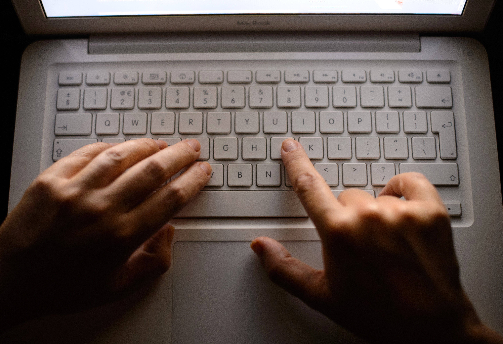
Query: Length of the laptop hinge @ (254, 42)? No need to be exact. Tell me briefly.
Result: It comes to about 9 in.
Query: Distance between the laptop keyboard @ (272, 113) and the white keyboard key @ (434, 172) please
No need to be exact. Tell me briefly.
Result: I'd say 4 in.
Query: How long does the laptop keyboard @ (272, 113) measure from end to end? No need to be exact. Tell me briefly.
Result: That's around 11 in.
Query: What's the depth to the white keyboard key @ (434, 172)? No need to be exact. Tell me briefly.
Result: The camera is 8 in from the white keyboard key @ (434, 172).
